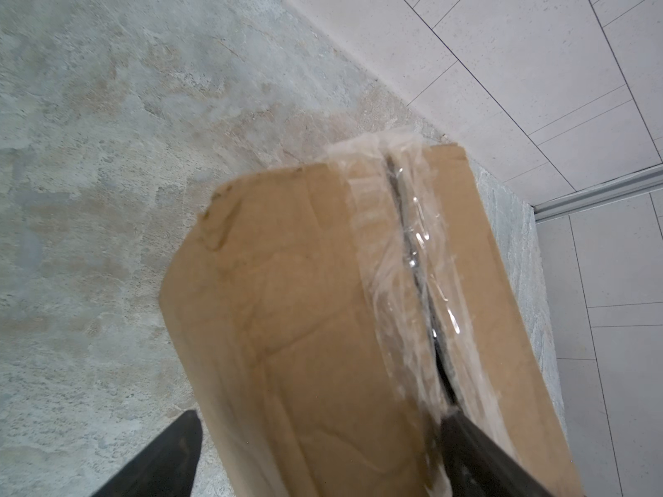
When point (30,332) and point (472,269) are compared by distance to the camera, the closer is point (472,269).
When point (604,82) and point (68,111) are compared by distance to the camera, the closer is point (68,111).
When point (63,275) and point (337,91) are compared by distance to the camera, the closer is point (63,275).
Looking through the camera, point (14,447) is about 128 millimetres away.
